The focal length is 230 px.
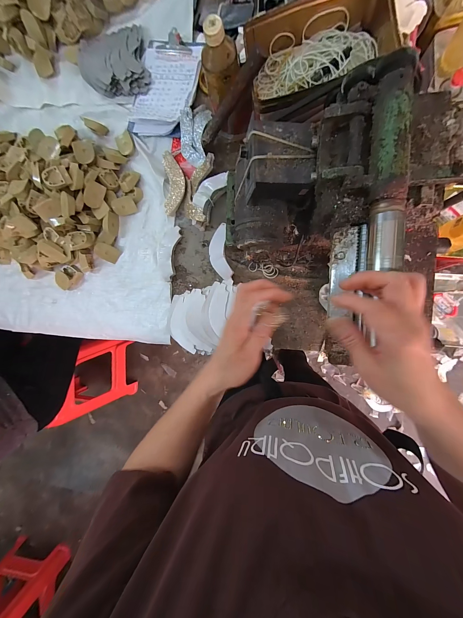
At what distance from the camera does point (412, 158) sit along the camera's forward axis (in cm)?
28.2

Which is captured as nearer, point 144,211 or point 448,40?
point 144,211

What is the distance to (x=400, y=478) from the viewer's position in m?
0.203

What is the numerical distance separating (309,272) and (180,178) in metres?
0.371

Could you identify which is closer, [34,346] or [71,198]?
[71,198]

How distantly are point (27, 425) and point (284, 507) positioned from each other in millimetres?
911

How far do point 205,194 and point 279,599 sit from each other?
0.581 metres

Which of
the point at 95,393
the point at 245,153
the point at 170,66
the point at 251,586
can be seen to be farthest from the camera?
the point at 95,393

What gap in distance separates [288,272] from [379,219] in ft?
0.868

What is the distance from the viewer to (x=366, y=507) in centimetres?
18.1

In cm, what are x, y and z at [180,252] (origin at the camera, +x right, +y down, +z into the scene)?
(-12.5, -14.0, 57.0)

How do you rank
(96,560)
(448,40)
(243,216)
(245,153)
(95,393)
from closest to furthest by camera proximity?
(96,560), (245,153), (243,216), (448,40), (95,393)

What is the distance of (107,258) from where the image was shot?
0.586 metres

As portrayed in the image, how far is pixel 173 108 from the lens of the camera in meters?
0.532

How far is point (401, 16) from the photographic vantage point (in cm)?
42.8

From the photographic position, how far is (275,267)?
0.522m

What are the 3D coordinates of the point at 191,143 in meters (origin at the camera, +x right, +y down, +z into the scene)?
(-0.091, -0.371, 0.517)

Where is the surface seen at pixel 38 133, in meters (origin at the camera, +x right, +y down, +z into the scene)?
(-0.476, -0.434, 0.568)

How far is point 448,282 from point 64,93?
127.2 cm

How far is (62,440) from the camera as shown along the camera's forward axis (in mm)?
1438

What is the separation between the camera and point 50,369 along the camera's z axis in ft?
2.672

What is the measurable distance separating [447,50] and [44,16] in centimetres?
117.6

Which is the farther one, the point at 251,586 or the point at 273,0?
the point at 273,0
